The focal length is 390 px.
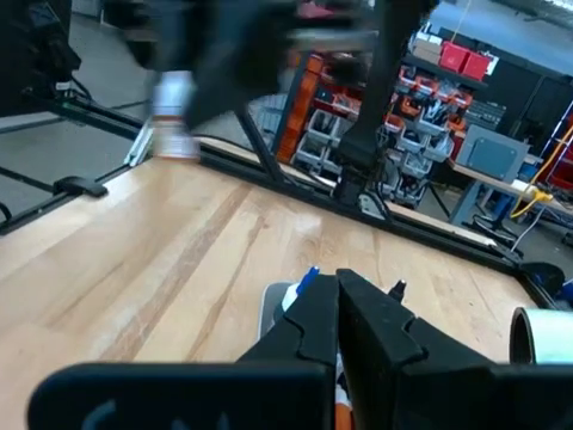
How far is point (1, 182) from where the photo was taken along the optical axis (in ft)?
6.56

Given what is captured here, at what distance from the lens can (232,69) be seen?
0.734ft

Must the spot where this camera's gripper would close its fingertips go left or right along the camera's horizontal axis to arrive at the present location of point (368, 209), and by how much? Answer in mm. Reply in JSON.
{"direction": "right", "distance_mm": 145}

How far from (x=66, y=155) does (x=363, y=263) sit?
7.979 ft

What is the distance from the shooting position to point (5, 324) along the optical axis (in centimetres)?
30.8

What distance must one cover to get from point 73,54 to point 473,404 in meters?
0.86

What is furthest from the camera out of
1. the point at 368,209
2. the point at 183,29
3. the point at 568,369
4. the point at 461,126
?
the point at 461,126

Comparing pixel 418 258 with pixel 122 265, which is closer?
pixel 122 265

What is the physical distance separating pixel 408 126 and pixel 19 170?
2.16 meters

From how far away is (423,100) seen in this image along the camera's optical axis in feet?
6.98

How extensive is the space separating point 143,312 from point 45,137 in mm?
2716

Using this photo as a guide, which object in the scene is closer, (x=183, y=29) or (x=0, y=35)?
(x=183, y=29)

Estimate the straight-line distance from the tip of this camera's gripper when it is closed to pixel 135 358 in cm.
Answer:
26.7

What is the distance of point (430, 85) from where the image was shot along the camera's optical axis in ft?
6.90

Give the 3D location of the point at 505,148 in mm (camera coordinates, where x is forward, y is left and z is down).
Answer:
(2095, -1209, -365)

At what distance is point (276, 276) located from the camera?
0.48 metres

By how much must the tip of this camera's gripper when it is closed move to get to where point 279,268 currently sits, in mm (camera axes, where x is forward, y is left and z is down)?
(395, 22, 50)

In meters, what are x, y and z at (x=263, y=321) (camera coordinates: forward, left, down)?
(0.315, 0.019, 0.087)

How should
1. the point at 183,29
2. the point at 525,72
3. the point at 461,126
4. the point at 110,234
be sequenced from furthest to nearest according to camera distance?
1. the point at 525,72
2. the point at 461,126
3. the point at 110,234
4. the point at 183,29

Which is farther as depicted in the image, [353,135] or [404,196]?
[404,196]

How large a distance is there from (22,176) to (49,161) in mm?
256

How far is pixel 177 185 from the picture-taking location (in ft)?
2.05

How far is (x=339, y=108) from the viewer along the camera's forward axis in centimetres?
233.5

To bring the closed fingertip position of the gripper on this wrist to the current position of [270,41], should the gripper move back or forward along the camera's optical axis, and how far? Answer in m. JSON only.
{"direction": "forward", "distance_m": 0.111}

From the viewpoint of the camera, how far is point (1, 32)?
2290mm

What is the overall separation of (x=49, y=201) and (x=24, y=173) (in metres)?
2.00

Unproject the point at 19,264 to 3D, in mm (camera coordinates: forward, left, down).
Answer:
(369, 251, 47)
